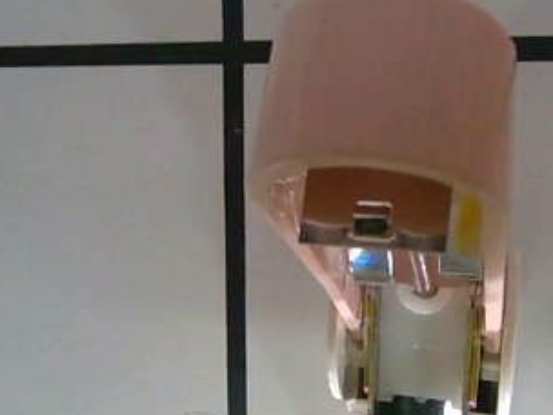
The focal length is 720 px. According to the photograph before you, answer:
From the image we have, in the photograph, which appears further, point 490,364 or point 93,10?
point 93,10

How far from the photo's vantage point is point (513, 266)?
0.378ft

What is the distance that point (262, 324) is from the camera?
13.4 cm

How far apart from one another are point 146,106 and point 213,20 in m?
0.020

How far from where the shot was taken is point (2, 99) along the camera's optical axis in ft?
0.476

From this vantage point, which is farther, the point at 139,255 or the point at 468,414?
the point at 139,255

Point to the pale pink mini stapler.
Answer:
(379, 110)

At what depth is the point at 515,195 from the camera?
0.383ft

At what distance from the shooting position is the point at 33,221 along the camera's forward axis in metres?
0.146

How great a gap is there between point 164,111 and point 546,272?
0.241ft

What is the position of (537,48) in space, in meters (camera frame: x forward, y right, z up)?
(0.114, 0.042, 0.025)

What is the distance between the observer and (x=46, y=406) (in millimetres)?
151

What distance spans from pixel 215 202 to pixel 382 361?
0.150 feet

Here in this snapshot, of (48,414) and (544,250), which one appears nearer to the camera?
(544,250)

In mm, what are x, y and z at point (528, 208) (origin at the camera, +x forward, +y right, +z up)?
(117, 42, 0)

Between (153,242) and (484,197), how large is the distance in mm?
93

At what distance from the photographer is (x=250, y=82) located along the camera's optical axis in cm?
12.9

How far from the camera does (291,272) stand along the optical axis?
13.1cm
